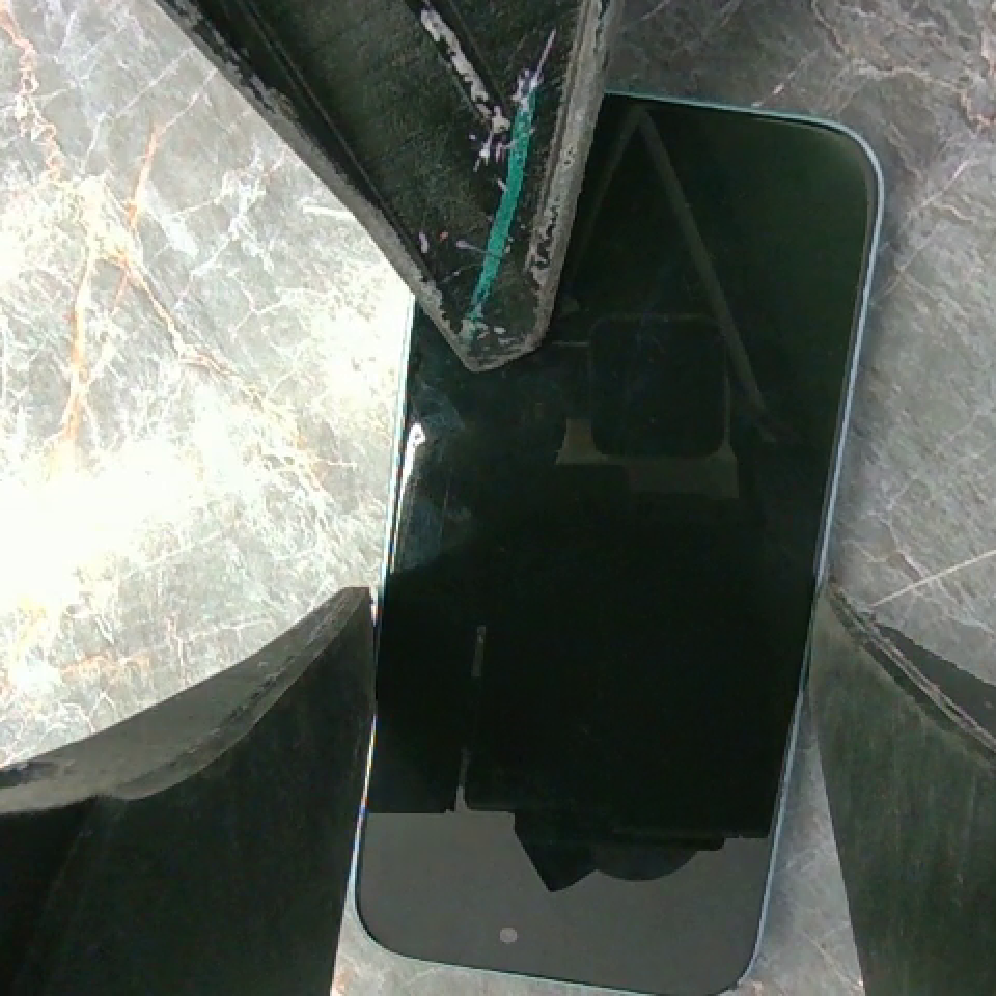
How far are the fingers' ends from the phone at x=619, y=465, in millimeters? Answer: 24 mm.
